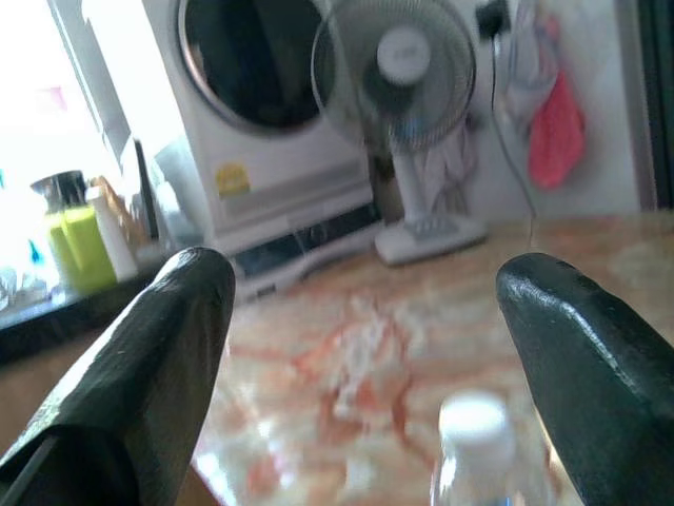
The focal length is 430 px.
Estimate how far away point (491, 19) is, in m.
0.987
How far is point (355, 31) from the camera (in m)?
0.837
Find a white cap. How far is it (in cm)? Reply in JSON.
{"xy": [476, 427], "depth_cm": 18.2}
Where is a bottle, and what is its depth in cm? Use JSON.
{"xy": [482, 469], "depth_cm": 18.2}
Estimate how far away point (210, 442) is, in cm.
44.7
